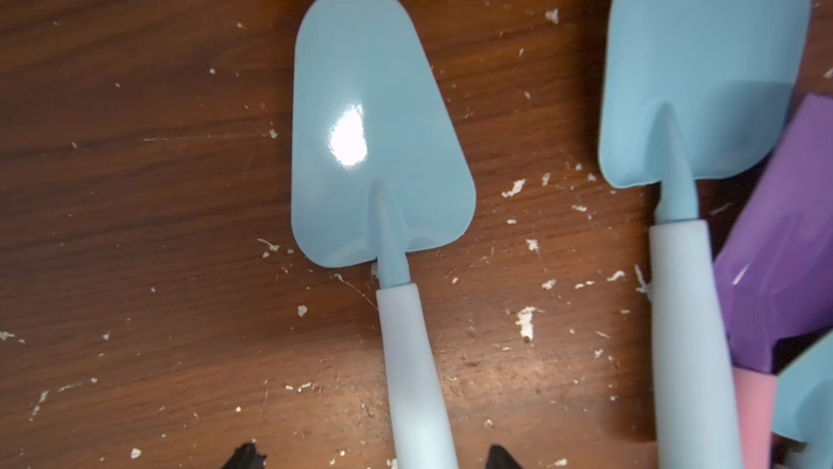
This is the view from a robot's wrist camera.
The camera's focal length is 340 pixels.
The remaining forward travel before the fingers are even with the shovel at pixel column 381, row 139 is 7 centimetres.
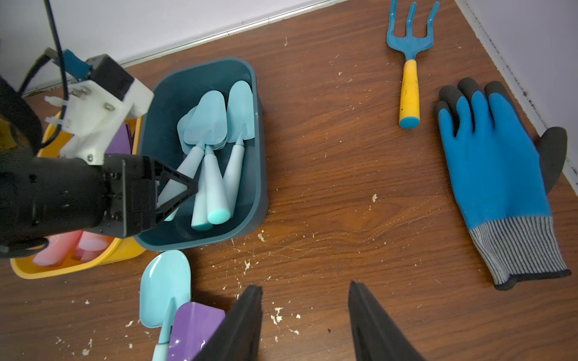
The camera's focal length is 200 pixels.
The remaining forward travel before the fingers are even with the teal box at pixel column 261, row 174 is 15 centimetres.
